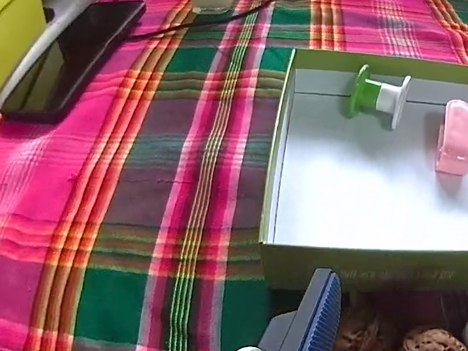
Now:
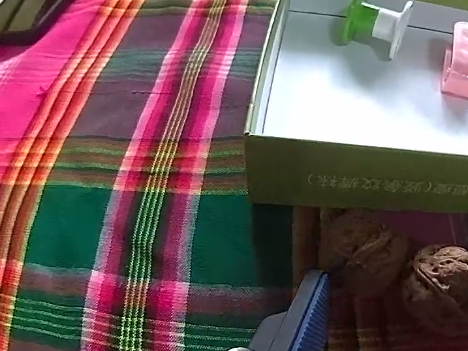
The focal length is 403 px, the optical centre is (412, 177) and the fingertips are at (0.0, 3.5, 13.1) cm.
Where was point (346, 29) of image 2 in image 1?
[352, 103]
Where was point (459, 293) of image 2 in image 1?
out of view
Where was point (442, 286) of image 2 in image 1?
out of view
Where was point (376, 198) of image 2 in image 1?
[372, 283]
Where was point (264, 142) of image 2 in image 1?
[275, 249]
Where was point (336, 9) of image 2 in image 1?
[339, 89]
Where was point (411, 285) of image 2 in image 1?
out of view
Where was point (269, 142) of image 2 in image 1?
[280, 249]
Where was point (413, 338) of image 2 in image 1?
out of view
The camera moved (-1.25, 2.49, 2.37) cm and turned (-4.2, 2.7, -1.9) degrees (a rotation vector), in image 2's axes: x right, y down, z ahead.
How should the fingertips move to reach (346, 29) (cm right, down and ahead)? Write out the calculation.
Same point in image 1: (352, 103)
Lens distortion: too large to triangulate
Depth ≈ 20.7 cm
Right of the camera ≈ -3.6 cm
Down from the camera ≈ -8.1 cm
From the fingertips = (right, down, depth) - fingertips = (-3.6, -8.1, 20.7) - (0.0, 3.5, 13.1) = (-3.6, -11.6, 7.6) cm
Between the fingers? no
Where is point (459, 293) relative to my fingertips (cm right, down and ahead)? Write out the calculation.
Same point in image 1: out of view, so can't triangulate
Depth ≈ 11.7 cm
Right of the camera = (x - centre x) · depth / focal length = (459 - 412) · 11.7 / 403 = 1.4 cm
Down from the camera = (y - centre y) · depth / focal length = (293 - 177) · 11.7 / 403 = 3.4 cm
From the fingertips = (right, down, depth) - fingertips = (1.4, 3.4, 11.7) - (0.0, 3.5, 13.1) = (1.4, -0.1, -1.4) cm
Between the fingers? yes
